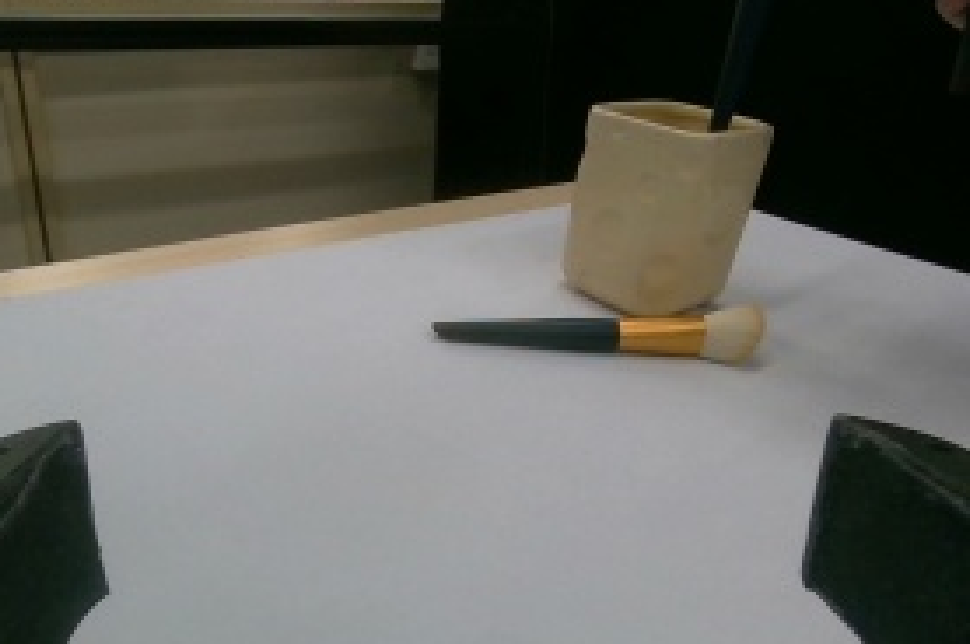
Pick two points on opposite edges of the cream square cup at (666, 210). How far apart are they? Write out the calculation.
Physical size ~ 9.3 cm
Endpoints: (576, 190), (740, 227)
Size in pixels = sqrt((740 - 576)**2 + (227 - 190)**2) = 168 px
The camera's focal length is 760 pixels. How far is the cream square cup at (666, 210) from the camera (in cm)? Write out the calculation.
Depth = focal length * physical size / size in pixels = 760 * 9.3 / 168 = 42.1 cm
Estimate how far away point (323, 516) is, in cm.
27.9
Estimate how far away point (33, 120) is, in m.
1.366
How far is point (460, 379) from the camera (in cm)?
37.3
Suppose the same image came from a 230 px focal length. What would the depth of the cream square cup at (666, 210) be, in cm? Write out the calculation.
Depth = focal length * physical size / size in pixels = 230 * 9.3 / 168 = 12.7 cm
